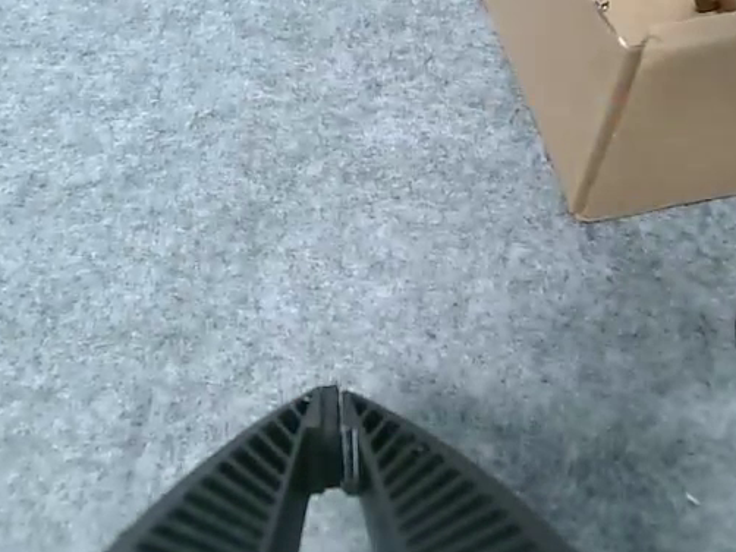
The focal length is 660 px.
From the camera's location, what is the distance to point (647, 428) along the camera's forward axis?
16.5 cm

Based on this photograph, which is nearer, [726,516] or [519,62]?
[726,516]

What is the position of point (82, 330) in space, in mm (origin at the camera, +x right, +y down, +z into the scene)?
(-80, 15, 188)

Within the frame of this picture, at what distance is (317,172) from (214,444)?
0.09m

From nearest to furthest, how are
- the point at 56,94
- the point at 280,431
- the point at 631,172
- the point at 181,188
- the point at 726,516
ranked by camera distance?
the point at 280,431 → the point at 726,516 → the point at 631,172 → the point at 181,188 → the point at 56,94

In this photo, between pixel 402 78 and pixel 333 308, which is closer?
pixel 333 308

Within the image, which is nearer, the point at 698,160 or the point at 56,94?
the point at 698,160

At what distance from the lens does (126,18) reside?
247 millimetres

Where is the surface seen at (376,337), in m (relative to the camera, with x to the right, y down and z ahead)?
(0.002, 0.017, 0.181)

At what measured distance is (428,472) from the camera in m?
0.10

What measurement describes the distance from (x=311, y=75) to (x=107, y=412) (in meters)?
0.13

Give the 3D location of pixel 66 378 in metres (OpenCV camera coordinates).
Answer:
(-0.082, 0.028, 0.182)

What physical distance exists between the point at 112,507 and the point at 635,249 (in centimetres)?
15.6

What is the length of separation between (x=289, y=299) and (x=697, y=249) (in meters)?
0.12

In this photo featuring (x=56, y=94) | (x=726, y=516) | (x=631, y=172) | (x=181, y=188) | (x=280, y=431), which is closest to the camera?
(x=280, y=431)

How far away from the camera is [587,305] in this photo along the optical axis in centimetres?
18.2

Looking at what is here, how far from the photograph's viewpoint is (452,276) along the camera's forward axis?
188 millimetres

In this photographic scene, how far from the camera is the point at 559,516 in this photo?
0.16 m

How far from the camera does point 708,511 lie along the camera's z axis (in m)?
0.15

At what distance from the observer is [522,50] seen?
0.675 feet

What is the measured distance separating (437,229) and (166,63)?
0.12 m

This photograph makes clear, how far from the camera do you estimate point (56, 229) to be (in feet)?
0.67

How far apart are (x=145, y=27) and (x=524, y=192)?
149 millimetres
